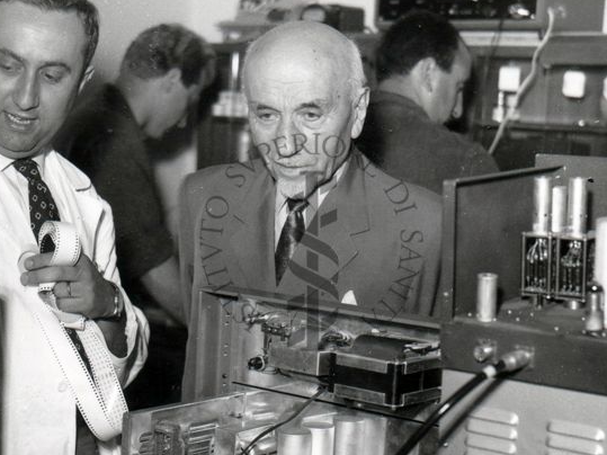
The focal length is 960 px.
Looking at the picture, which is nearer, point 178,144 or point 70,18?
point 70,18

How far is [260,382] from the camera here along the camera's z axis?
1.43 metres

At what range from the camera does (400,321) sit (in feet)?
4.27

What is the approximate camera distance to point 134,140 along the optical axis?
286 centimetres

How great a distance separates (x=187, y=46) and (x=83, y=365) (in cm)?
190

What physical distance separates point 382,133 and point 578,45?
2.41 ft

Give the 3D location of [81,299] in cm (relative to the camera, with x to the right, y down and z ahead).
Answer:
(-38, 12, 163)

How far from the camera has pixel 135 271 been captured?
8.93 ft

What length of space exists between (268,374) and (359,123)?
0.60 meters

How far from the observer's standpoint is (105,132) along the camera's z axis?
2.86 metres

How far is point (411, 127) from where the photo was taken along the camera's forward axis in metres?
2.38

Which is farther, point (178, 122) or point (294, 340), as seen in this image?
point (178, 122)

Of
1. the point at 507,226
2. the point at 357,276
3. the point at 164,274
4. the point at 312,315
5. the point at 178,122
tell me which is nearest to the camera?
the point at 507,226

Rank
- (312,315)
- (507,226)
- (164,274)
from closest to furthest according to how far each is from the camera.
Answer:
(507,226) → (312,315) → (164,274)

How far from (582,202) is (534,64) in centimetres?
175

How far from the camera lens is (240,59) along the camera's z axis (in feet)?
11.2

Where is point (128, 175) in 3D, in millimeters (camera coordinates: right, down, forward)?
(-498, -149, 2733)

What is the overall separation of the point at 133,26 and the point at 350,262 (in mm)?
1974

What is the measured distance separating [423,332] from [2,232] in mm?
787

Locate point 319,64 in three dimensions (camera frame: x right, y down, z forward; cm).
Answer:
(3, -29, 171)

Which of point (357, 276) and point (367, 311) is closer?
point (367, 311)

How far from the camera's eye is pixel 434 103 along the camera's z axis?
263cm

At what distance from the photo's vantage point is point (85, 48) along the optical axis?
182 cm
